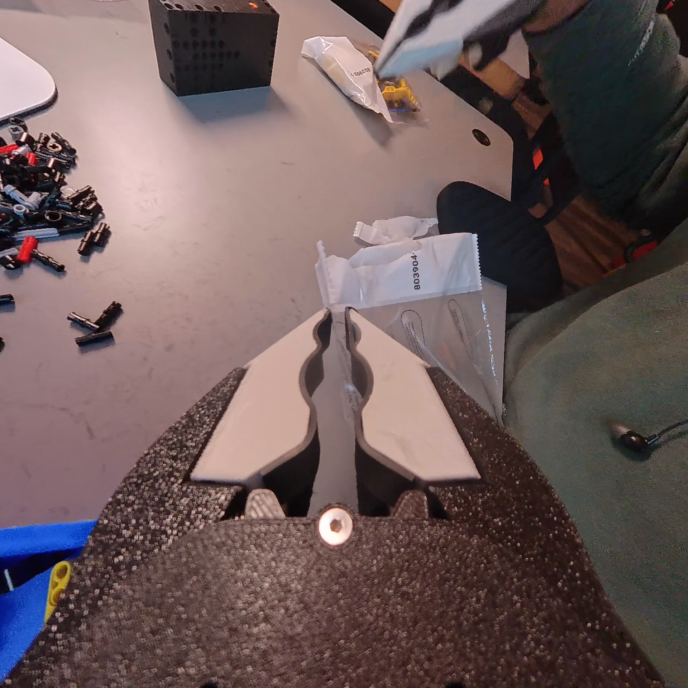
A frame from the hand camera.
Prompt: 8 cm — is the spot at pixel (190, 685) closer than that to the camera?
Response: yes

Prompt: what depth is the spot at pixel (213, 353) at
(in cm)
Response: 18.5 cm

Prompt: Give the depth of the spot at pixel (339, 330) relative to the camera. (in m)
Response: 0.158 m

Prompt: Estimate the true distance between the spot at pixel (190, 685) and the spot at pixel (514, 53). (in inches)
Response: 29.2 in

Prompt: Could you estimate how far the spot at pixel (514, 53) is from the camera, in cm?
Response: 47.4 cm

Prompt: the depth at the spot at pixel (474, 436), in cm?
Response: 7.4 cm

